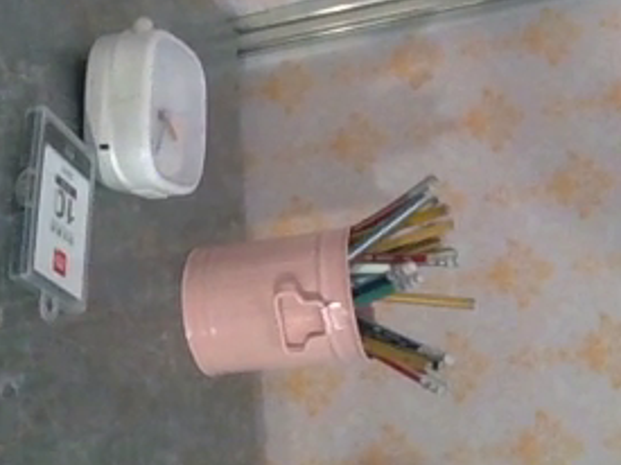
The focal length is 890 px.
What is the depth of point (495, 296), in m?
0.747
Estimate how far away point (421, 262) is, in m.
0.588
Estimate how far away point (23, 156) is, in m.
0.427
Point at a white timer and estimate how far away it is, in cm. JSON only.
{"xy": [143, 75], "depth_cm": 47.6}
